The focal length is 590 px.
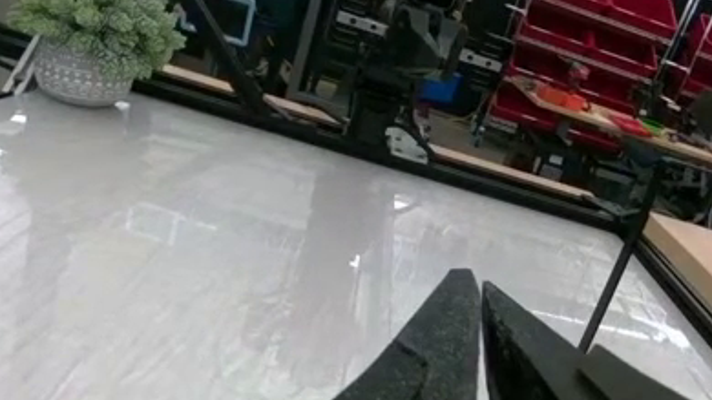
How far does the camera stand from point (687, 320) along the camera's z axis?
0.577 meters

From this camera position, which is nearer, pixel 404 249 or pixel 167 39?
pixel 404 249

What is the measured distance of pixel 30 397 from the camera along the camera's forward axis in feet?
0.953

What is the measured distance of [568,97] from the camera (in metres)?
3.107

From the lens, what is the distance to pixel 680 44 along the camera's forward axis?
3.765 meters

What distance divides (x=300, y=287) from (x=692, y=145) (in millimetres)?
3352

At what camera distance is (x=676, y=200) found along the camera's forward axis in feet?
11.164

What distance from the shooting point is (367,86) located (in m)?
0.743

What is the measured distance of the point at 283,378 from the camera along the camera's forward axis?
1.137 feet

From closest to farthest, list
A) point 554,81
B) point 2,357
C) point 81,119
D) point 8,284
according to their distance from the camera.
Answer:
point 2,357 → point 8,284 → point 81,119 → point 554,81

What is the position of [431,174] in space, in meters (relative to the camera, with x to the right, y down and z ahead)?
(0.100, -0.033, 0.765)

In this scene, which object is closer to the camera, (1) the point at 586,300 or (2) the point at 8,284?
(2) the point at 8,284

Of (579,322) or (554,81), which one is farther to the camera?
(554,81)

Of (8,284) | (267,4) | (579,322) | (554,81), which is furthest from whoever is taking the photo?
(554,81)

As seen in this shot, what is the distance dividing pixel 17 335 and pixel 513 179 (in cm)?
64.6

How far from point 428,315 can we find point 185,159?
1.790 ft

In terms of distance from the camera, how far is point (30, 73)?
2.134 ft

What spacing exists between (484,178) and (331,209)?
28.9cm

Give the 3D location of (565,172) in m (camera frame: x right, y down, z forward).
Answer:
(1.118, -0.146, 3.078)

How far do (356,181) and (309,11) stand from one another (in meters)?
2.246

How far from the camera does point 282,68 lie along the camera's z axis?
2.900 metres

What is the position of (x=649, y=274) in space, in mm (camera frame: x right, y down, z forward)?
(345, 88, 670)

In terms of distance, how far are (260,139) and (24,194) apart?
0.303 m
